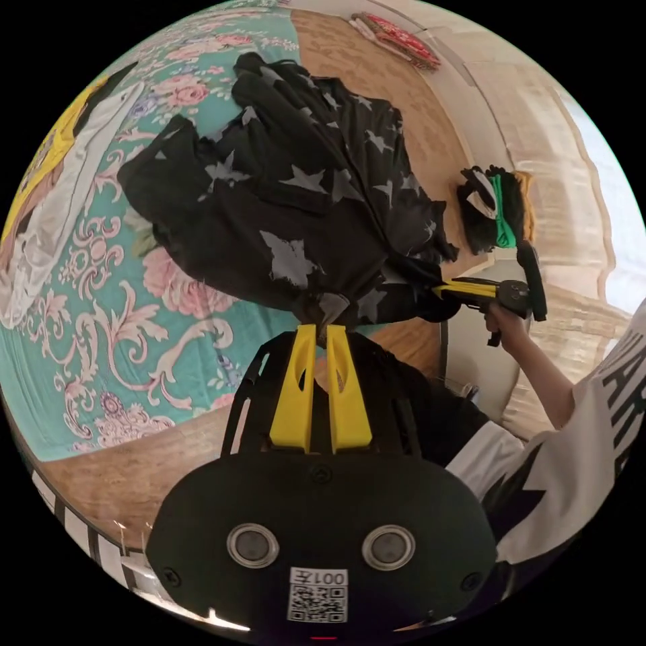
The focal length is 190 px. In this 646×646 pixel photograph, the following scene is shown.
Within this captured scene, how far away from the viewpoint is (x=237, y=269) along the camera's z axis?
0.784 feet

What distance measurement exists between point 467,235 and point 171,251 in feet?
3.168

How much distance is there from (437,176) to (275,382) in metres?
0.830

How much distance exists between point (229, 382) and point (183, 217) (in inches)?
9.92

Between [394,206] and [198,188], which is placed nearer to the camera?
[198,188]

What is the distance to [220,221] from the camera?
0.698 ft

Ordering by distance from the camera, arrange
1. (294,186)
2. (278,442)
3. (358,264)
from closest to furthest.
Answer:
1. (278,442)
2. (294,186)
3. (358,264)

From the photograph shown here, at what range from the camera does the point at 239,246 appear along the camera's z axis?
0.233m

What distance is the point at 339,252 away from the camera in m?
0.306

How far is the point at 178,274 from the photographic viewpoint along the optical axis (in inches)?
8.36

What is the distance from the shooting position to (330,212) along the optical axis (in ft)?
0.949

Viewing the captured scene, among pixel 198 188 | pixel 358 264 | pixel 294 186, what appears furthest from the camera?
pixel 358 264

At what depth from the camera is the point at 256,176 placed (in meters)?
0.222

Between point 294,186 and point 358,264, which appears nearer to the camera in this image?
point 294,186

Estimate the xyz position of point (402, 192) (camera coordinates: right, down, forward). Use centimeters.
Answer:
(19.7, -34.4, 38.4)

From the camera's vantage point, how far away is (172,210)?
0.180 m

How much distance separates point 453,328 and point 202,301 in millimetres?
1979

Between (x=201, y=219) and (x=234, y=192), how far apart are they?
0.061 meters

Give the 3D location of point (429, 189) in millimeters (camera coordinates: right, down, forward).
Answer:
(343, -454, 467)

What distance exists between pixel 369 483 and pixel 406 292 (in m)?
0.355

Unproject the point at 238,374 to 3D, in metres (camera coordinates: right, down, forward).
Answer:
(-0.135, 0.072, 0.273)

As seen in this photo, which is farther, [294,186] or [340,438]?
[294,186]

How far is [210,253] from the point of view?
0.218m
